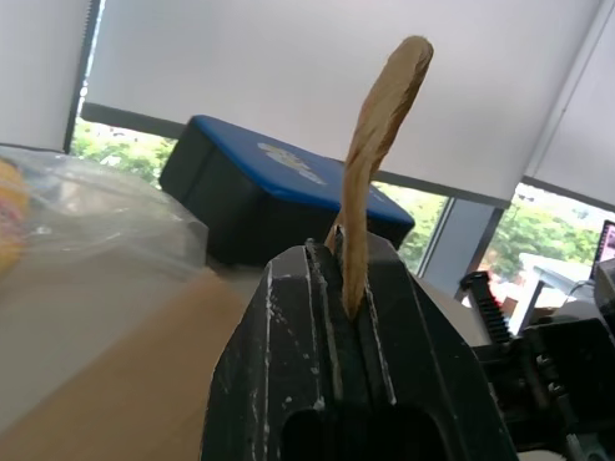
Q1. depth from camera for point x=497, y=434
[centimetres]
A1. 5.7

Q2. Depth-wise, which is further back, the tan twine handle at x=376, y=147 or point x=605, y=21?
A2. point x=605, y=21

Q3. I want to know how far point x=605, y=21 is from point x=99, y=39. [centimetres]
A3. 136.7

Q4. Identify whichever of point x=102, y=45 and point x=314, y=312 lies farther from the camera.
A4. point x=102, y=45

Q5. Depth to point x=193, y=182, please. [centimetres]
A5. 61.1

